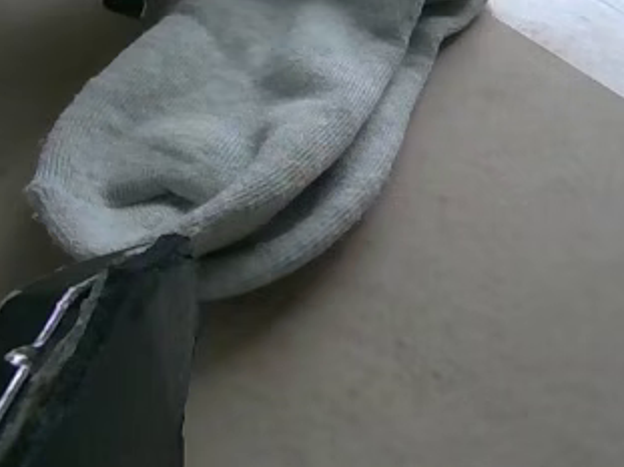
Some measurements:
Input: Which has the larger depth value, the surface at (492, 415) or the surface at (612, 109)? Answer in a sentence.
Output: The surface at (612, 109) is further away.
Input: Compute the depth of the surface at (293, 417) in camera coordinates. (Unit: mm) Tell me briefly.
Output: 175 millimeters from the camera.
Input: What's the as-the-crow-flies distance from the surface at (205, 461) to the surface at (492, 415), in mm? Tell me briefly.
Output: About 62 millimeters, straight-line.
